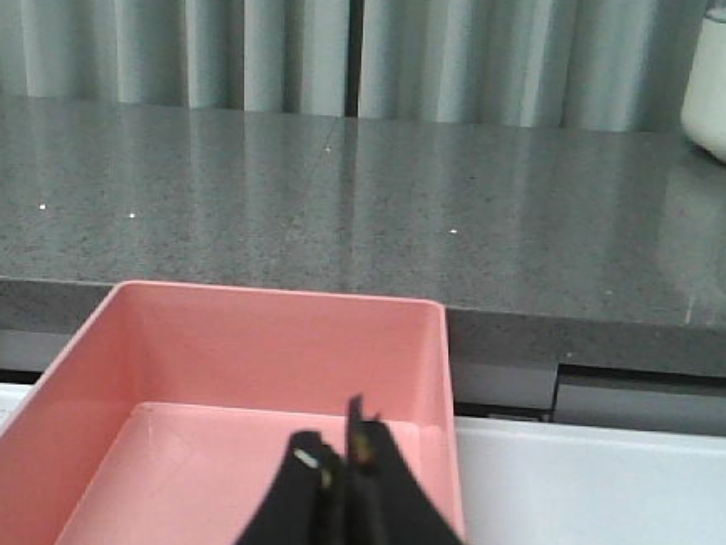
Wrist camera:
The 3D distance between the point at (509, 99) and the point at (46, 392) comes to 0.882 meters.
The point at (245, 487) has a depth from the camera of 0.550 meters.
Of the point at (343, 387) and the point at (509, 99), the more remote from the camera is the point at (509, 99).
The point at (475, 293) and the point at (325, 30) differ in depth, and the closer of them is the point at (475, 293).
